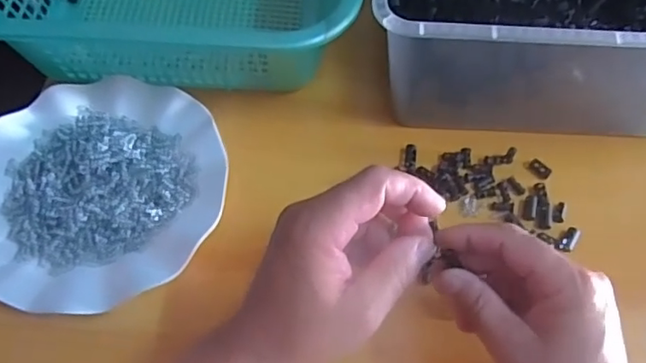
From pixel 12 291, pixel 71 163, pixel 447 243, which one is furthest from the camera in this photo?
pixel 71 163

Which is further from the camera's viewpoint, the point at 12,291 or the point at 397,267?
the point at 12,291

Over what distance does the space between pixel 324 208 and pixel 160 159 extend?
18.9 cm

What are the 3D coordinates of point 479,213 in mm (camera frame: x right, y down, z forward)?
(120, 25, 433)

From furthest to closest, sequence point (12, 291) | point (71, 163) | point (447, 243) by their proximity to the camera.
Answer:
point (71, 163), point (12, 291), point (447, 243)

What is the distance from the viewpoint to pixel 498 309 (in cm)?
31.4

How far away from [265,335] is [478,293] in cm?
12.0

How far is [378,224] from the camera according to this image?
1.117 feet

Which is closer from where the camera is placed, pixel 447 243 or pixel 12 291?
pixel 447 243

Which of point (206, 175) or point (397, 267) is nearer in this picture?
point (397, 267)

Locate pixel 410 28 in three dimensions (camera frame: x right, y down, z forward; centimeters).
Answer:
(5.3, -9.2, 33.8)

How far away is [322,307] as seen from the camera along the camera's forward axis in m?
0.289

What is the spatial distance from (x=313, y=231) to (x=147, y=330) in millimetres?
174

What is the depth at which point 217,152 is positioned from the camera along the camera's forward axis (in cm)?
43.4

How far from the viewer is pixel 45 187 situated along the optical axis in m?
0.420

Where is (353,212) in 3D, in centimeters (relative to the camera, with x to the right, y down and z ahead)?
(1.6, 1.6, 29.3)

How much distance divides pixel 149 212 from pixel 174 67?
11.7 centimetres

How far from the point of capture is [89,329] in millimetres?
389

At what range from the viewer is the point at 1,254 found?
402 mm

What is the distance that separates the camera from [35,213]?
0.414m

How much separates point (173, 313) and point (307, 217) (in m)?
0.166

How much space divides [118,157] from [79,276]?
8.8cm

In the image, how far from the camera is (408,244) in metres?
0.312
